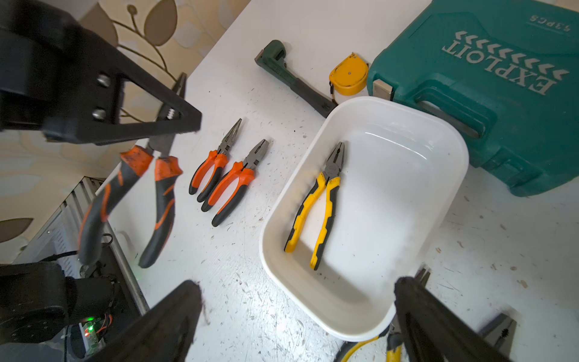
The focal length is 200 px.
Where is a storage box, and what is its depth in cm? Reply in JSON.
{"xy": [450, 163], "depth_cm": 22.9}
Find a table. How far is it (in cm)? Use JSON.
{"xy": [250, 297], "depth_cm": 29.6}
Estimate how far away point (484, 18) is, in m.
0.257
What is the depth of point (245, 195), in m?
0.353
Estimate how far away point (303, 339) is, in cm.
25.9
